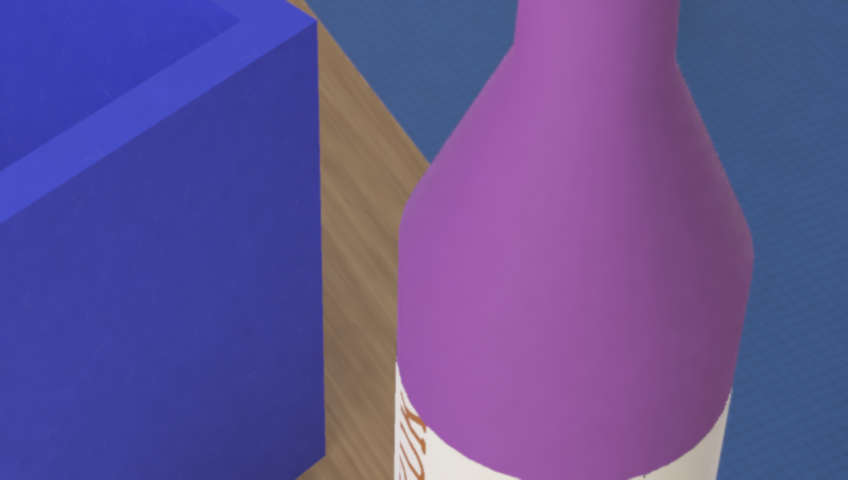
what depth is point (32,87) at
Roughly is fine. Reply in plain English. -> Approximately 645 mm.
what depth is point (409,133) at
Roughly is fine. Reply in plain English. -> Approximately 1856 mm.
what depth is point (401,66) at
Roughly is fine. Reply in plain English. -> Approximately 1917 mm.
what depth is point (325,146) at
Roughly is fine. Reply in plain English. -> Approximately 763 mm.
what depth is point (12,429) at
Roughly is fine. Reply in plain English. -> Approximately 536 mm.
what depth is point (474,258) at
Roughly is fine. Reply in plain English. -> Approximately 443 mm.
